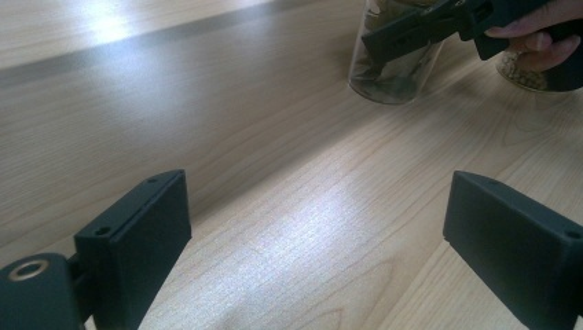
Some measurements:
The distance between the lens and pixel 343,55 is 11.5 in.
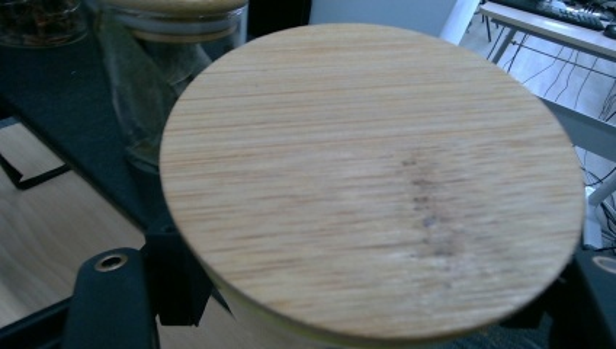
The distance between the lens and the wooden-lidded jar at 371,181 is 1.7 in.
